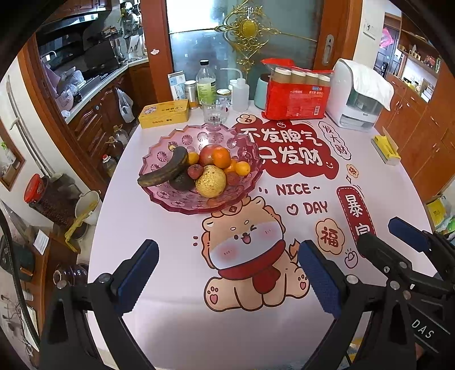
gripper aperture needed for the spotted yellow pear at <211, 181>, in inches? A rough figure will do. 2 in
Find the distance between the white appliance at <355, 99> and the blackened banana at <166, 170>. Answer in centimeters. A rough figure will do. 71 cm
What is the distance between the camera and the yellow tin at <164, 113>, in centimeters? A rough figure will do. 54 cm
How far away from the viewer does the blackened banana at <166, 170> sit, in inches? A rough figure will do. 13 in
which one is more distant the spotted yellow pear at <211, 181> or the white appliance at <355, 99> The white appliance
